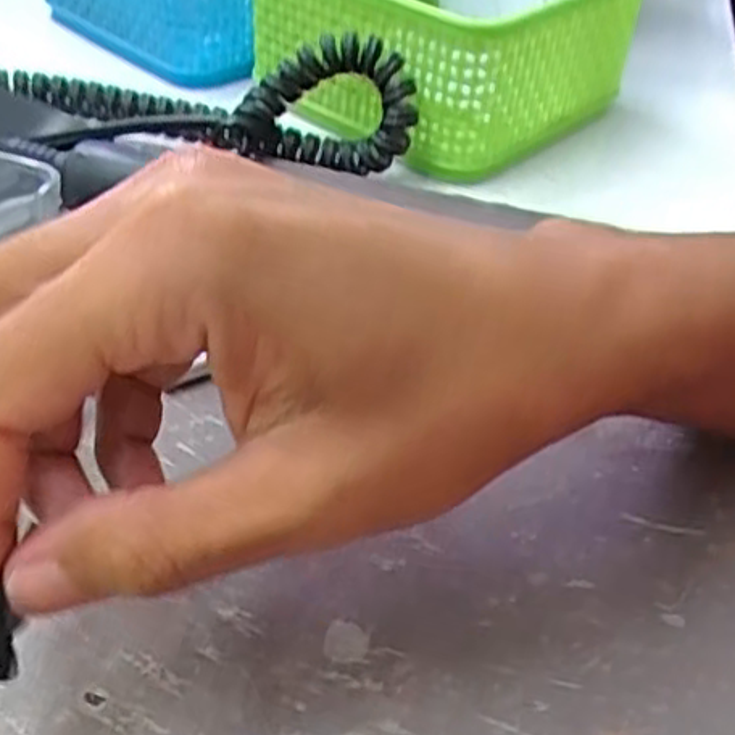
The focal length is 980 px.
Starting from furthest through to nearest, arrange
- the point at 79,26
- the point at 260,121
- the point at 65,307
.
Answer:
1. the point at 79,26
2. the point at 260,121
3. the point at 65,307

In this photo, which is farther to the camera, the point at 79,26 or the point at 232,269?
the point at 79,26

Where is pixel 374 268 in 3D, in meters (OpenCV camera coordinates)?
(0.001, -0.017, 0.171)

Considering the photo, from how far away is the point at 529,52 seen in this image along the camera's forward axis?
15.09 inches

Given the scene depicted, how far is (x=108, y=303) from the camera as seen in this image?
0.159 metres

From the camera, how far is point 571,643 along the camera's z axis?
0.225 m

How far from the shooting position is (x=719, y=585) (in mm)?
240

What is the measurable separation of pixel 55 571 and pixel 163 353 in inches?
1.78

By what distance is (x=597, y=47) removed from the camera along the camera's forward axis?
426 millimetres

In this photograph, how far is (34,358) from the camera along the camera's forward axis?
6.29 inches

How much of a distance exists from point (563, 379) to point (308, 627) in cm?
8.4

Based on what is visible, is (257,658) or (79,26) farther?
(79,26)

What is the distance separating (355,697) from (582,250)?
10.6 centimetres

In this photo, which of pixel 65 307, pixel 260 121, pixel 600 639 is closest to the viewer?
pixel 65 307

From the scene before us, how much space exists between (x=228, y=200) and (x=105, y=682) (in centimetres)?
10.9

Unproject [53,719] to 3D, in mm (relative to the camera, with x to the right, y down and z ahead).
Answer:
(-66, 74, 199)

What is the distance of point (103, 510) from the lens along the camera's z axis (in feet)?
0.561

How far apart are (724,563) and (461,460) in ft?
0.352

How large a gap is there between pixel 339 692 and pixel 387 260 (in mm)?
97

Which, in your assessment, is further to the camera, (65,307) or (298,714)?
(298,714)

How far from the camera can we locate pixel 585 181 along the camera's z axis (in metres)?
0.435

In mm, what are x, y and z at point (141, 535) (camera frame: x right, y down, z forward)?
(-40, 30, 169)

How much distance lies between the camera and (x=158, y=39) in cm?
44.3
